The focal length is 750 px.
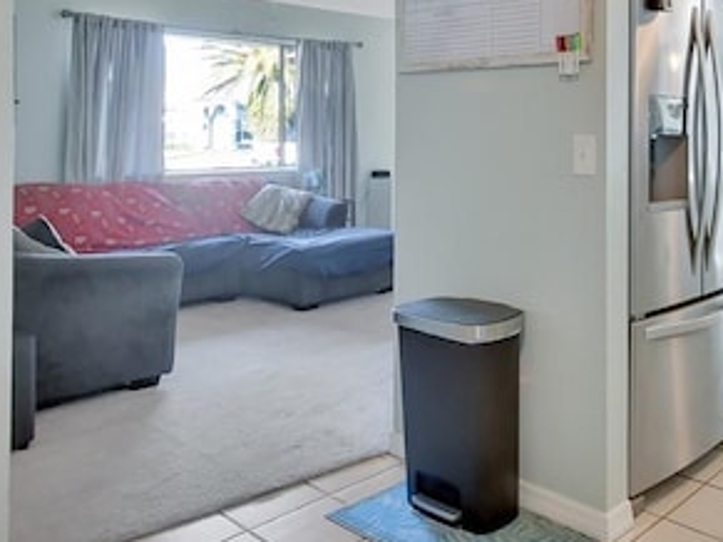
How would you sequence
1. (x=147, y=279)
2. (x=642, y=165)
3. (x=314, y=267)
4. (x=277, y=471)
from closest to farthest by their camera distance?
(x=642, y=165) < (x=277, y=471) < (x=147, y=279) < (x=314, y=267)

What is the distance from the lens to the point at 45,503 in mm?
2924

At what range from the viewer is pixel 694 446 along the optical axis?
2.66 meters

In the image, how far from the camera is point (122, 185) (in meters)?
6.65

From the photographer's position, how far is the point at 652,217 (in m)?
2.40

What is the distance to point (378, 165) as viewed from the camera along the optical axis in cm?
855

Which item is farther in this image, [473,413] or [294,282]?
[294,282]

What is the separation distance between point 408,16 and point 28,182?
475 cm

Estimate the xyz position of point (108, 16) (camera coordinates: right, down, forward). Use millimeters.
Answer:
(-2055, -2154, 6794)

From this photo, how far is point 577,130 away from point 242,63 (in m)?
5.85

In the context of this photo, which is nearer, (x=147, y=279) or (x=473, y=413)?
(x=473, y=413)

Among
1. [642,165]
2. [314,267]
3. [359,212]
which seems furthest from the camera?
[359,212]

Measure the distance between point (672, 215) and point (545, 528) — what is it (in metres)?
1.14

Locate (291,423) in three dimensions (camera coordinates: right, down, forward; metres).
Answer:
(-0.28, 0.68, 3.57)

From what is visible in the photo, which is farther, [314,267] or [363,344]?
[314,267]

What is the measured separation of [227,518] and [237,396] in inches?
51.2

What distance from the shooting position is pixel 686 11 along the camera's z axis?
2.45 metres

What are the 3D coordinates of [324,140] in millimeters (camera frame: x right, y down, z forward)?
(-339, -1357, 7975)

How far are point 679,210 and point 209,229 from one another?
4929 mm

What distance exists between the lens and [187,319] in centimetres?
587

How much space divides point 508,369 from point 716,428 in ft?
3.25

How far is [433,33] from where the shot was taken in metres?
2.71

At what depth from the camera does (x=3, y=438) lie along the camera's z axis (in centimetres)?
241
